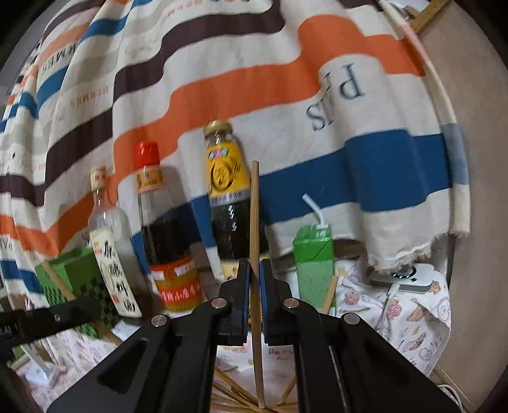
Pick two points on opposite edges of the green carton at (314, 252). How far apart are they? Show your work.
Physical span ≈ 4.2 cm
Edge pixels: (292, 254), (334, 252)
Apparent span = √((334 − 292)² + (254 − 252)²) = 42 px
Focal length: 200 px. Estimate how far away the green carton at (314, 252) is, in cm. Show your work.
Depth = focal length × physical span ÷ apparent span = 200 × 4.2 ÷ 42 = 20.0 cm
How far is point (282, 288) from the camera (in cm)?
9.4
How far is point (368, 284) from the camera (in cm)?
22.4
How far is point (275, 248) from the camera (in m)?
0.256
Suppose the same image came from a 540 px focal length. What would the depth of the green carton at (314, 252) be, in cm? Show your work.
Depth = focal length × physical span ÷ apparent span = 540 × 4.2 ÷ 42 = 54.0 cm
